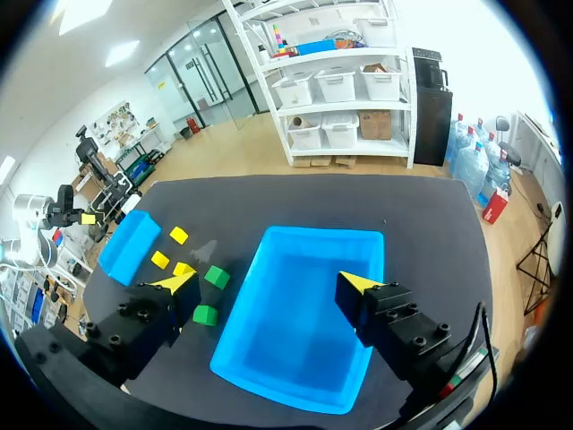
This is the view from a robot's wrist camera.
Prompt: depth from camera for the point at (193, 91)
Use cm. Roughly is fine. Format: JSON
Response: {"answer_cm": 321}

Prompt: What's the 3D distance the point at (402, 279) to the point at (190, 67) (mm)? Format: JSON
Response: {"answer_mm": 4354}

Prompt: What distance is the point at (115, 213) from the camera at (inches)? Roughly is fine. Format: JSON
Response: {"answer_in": 100}

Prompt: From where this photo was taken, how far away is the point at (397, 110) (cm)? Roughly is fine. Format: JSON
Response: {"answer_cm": 122}

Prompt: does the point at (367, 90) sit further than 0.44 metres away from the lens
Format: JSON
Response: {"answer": true}

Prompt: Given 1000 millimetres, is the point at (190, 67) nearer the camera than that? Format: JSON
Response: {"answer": false}

